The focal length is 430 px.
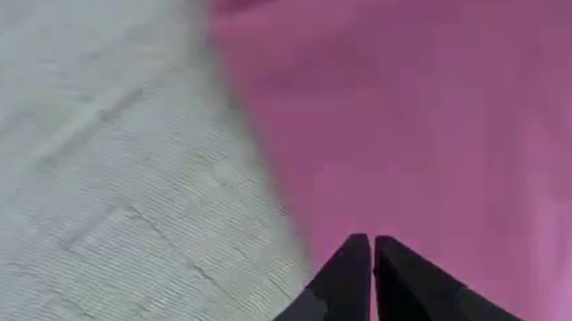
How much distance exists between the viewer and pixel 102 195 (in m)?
0.13

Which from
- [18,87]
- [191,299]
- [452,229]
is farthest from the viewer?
[452,229]

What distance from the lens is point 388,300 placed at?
3.36 inches

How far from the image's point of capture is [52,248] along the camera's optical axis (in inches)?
5.01

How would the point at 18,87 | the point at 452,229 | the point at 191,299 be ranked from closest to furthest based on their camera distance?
the point at 18,87
the point at 191,299
the point at 452,229

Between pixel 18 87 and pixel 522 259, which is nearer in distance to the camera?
pixel 18 87

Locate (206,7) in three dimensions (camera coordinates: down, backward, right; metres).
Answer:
(-0.044, -0.130, -0.022)

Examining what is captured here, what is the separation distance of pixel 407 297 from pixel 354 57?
0.310ft

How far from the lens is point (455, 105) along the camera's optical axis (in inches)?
6.43

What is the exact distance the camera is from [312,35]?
14.1 centimetres

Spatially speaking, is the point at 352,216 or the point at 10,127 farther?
the point at 352,216

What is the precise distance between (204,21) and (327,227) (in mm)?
78

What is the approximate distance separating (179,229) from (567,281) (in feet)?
0.64

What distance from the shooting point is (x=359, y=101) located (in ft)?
0.49

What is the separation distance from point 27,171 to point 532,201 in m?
0.19

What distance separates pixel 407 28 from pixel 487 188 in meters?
0.08

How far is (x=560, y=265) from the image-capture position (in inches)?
7.93

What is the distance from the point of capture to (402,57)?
153mm

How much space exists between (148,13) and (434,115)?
0.337 feet

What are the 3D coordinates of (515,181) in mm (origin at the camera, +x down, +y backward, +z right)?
(9, -181, 102)

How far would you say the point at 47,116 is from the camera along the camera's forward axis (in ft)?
0.40

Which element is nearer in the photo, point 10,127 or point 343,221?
point 10,127

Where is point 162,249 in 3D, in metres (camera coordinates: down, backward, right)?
(0.028, -0.137, -0.038)
